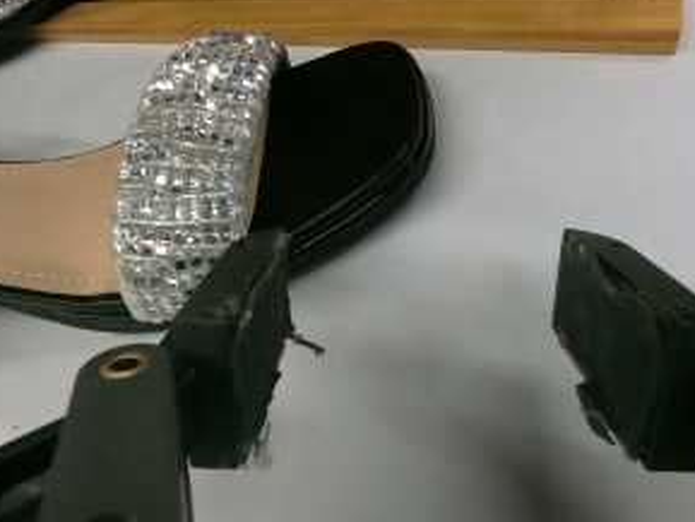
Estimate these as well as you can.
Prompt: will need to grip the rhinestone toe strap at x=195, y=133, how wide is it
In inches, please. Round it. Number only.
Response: 1

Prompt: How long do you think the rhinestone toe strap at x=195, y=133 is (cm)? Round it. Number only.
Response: 8

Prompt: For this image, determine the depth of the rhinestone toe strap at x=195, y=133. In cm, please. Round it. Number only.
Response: 13

